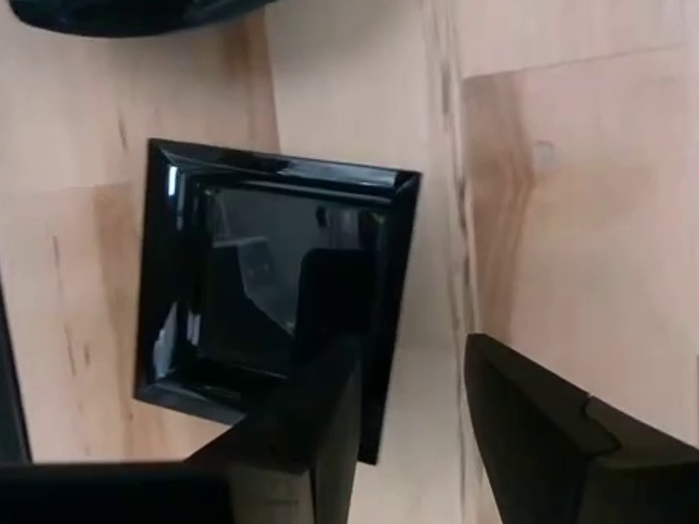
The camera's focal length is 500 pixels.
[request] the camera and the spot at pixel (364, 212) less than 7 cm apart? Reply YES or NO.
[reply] NO
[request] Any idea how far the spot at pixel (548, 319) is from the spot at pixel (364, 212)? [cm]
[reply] 4.7 cm
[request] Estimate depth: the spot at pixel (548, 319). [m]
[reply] 0.107 m
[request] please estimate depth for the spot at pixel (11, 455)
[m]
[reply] 0.158 m
